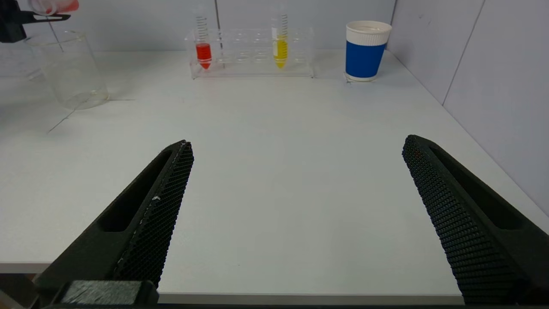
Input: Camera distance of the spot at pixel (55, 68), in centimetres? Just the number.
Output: 40.6
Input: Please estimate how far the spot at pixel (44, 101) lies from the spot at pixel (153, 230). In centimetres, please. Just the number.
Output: 54.7
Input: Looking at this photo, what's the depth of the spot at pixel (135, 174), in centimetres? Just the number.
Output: 32.5
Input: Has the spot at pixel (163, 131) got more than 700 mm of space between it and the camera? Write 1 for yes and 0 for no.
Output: 0
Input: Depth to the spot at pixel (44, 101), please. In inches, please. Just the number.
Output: 18.8
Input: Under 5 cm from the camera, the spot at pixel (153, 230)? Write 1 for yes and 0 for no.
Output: 0
